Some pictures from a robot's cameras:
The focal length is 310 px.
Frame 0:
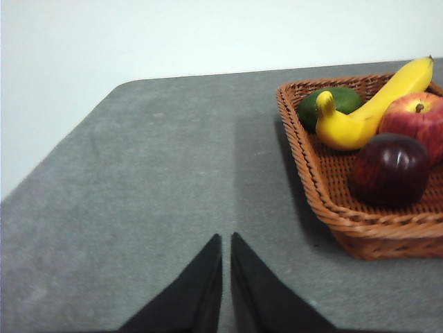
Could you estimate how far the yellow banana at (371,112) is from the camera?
I'd estimate 356 mm.
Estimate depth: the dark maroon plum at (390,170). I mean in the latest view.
Around 262 mm.
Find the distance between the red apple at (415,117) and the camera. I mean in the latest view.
The camera is 300 mm from the red apple at (415,117).
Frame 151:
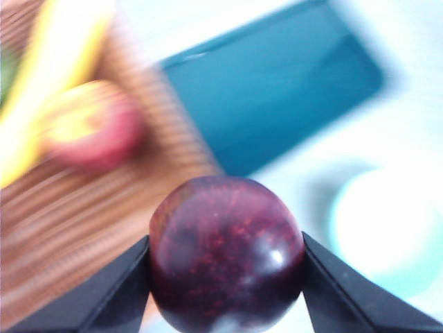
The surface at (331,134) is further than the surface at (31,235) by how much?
Close to 84 mm.
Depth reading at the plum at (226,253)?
Maybe 94 mm.
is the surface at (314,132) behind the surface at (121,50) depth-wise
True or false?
True
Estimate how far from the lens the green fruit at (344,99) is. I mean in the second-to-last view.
Its depth is about 389 mm.
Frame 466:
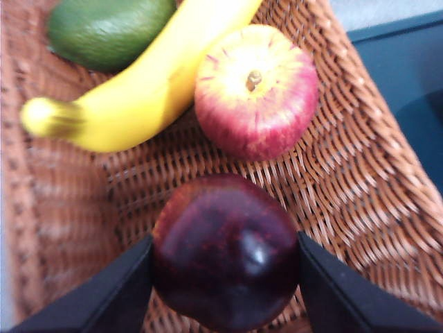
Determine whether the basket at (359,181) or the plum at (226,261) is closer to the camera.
The plum is closest.
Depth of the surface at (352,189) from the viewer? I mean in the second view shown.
The depth is 344 mm.
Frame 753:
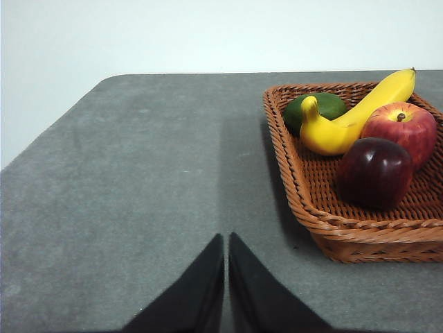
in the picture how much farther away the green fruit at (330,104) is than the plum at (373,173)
It's 130 mm deeper.
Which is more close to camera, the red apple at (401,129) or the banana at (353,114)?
The red apple sits closer.
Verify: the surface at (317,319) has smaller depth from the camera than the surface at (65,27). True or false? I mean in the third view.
True
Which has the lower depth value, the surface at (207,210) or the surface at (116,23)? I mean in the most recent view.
The surface at (207,210), by the look of it.
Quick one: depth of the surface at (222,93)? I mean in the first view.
Maybe 612 mm.
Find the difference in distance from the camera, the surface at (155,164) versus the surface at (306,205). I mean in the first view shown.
88 mm more distance.
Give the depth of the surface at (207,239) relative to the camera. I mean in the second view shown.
95 mm from the camera.
